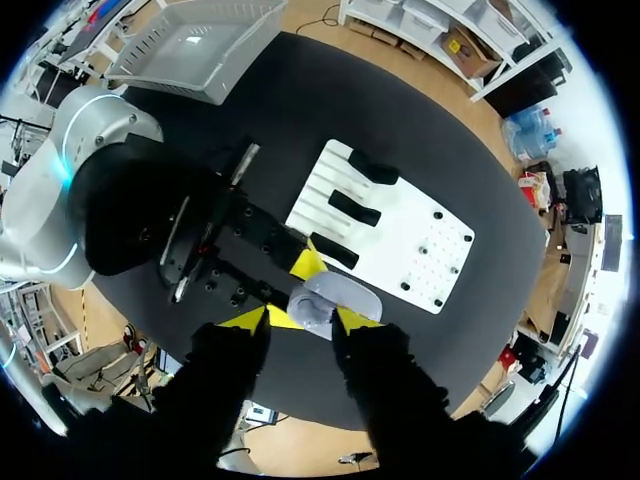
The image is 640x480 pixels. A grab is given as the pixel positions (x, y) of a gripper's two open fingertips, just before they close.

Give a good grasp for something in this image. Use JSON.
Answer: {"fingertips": [[343, 222], [357, 194]]}

